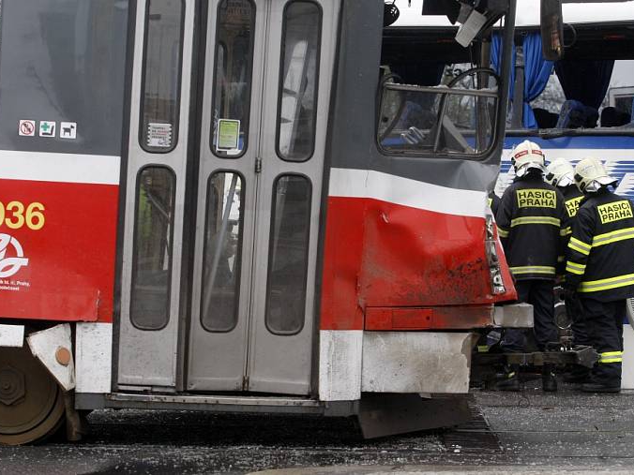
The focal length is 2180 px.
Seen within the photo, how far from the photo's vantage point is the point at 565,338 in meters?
18.3

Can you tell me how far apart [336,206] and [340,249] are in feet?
0.82

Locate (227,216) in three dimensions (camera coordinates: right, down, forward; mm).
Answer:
(-501, -115, 12180)

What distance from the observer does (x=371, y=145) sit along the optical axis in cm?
1228

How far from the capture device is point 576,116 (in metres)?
20.5

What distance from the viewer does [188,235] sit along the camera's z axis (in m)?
12.1

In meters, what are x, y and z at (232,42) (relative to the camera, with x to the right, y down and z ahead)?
(-0.47, -1.09, 12.12)

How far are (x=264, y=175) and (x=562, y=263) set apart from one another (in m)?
6.86

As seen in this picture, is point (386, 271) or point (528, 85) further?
point (528, 85)

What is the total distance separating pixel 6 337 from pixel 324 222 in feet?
6.15

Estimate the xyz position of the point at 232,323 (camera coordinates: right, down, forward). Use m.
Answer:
(-0.48, 0.48, 12.24)

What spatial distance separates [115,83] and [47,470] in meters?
2.19

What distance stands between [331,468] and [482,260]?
1589 millimetres

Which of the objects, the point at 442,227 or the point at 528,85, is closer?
the point at 442,227

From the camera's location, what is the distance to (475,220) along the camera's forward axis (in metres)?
12.6

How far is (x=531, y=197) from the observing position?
18.1 m

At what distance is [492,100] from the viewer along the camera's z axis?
12.8 m

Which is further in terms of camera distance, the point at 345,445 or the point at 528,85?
the point at 528,85

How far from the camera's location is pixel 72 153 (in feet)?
39.5

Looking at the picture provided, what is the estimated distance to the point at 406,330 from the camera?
1254 centimetres

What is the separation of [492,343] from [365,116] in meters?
5.08
